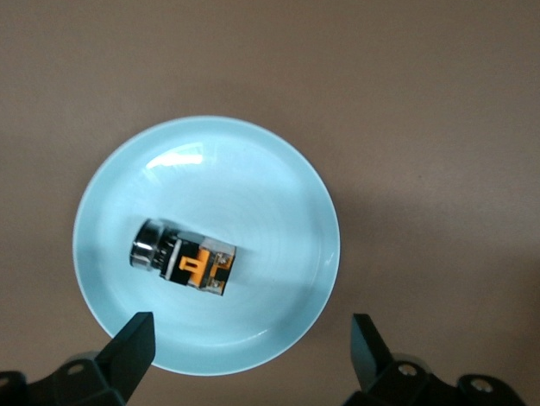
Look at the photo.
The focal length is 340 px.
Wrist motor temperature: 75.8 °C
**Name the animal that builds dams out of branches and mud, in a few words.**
The beaver

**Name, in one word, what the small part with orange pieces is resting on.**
Plate

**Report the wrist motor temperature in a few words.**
75.8 °C

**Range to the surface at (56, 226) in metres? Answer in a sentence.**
The estimated depth of the surface at (56, 226) from the camera is 0.243 meters.

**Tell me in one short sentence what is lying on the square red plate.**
The plate is actually round and light blue, and a small black and orange switch-like part is lying on it.

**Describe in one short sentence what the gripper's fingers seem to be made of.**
They look like they're made of matte black plastic or coated metal.

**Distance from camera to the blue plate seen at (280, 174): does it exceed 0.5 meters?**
No.

